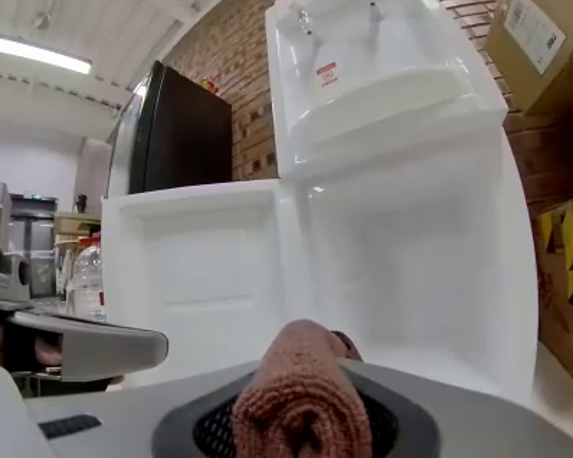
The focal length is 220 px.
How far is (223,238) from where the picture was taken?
33.7 cm

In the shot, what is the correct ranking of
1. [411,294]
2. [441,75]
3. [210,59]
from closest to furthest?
[441,75], [411,294], [210,59]

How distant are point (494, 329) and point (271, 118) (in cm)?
96.8

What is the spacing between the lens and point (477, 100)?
17.0cm

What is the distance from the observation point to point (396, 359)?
343 mm

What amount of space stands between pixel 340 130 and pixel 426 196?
0.739 ft

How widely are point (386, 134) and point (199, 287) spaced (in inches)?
13.17

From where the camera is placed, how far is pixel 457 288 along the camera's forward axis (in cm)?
32.0

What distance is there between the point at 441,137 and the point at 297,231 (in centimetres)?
22.6

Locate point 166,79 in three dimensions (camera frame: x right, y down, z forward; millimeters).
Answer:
(-446, -549, 674)

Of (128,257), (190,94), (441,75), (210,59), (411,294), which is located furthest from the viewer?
(210,59)

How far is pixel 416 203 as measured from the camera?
0.379m

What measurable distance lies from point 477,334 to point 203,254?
1.611ft

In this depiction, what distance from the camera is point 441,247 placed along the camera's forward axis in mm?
350

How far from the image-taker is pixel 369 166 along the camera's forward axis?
10.88 inches

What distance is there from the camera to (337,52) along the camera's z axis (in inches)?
12.32

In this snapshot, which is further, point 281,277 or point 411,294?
point 411,294

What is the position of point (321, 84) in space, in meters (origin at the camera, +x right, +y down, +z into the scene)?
(0.055, -0.240, 0.323)

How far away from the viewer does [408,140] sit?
0.766ft

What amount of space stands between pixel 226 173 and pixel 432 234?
810 mm

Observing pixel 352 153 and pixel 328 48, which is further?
pixel 328 48

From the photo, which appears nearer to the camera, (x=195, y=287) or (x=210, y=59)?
(x=195, y=287)

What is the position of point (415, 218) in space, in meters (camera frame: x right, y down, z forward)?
(0.251, -0.024, 0.385)
